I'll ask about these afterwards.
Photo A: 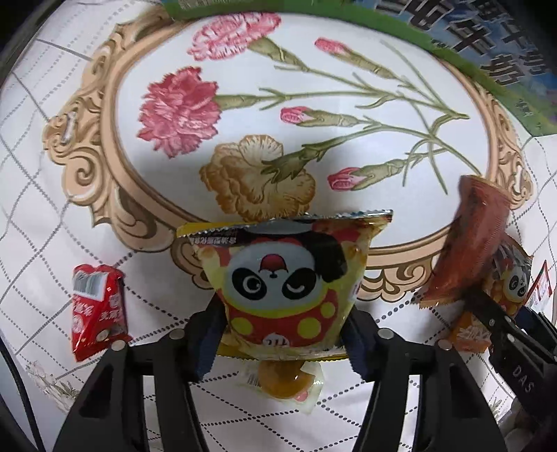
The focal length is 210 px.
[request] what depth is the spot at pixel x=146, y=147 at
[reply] about 8.5 cm
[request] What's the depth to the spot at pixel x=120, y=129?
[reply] about 7.8 cm
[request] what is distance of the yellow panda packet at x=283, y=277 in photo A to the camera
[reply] about 7.2 cm
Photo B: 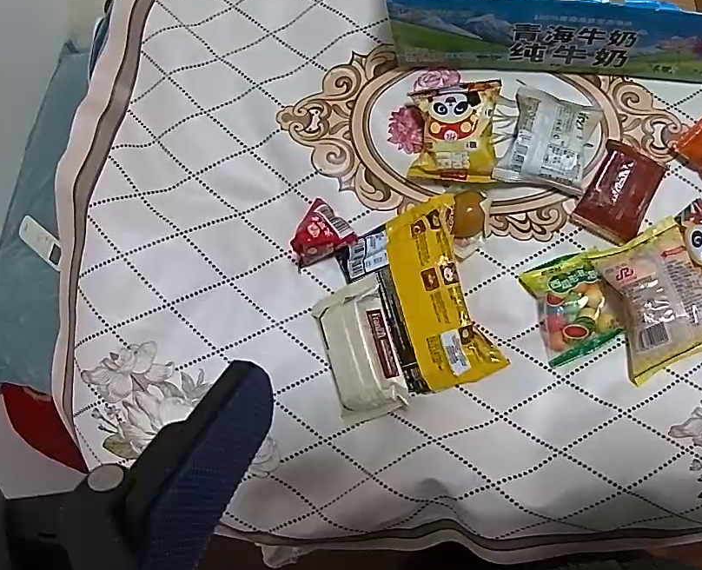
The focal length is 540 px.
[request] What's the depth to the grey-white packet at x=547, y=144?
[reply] about 37.7 cm
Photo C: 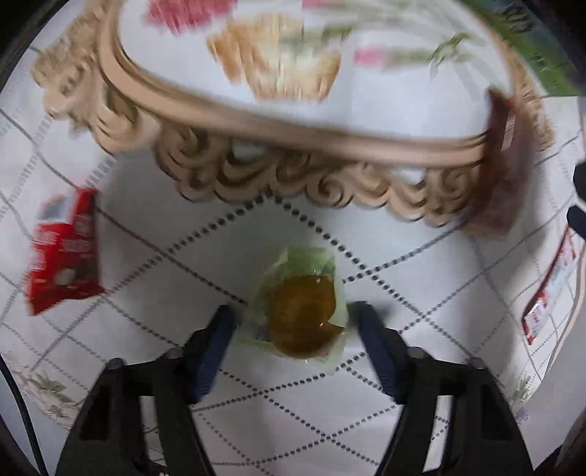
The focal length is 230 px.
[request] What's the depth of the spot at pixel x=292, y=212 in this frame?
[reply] about 7.6 cm
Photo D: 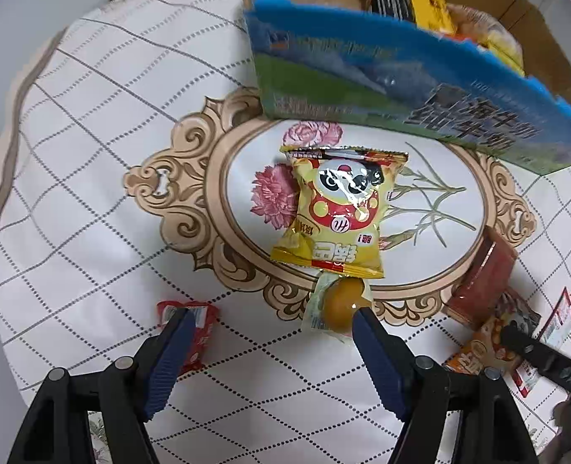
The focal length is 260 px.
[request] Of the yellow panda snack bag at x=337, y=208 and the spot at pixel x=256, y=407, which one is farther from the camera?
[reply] the spot at pixel x=256, y=407
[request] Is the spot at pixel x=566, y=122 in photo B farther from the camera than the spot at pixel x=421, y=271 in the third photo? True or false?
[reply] true
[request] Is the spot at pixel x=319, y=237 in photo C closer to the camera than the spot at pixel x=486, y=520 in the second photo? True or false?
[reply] true
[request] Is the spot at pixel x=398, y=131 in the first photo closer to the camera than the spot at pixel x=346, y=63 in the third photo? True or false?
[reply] false
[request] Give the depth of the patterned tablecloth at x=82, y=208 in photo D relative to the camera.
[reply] about 18.0 cm
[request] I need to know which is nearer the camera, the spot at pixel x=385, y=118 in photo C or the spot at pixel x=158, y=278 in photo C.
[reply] the spot at pixel x=385, y=118 in photo C
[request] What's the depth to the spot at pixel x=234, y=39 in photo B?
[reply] about 44.1 cm
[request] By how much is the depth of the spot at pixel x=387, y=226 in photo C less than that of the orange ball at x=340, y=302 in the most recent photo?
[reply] 9.1 cm
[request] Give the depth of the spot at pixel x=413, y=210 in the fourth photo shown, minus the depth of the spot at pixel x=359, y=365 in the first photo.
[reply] 11.4 cm
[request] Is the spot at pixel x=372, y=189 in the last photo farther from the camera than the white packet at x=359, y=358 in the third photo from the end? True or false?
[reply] false
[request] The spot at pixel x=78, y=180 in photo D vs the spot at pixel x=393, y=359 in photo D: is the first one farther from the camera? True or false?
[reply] true
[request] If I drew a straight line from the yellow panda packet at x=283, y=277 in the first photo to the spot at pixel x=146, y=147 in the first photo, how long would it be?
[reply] about 9.1 cm
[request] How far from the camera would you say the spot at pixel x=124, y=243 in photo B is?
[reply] about 42.2 cm
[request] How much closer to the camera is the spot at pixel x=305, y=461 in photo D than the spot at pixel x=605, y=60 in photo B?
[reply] 19.0 cm
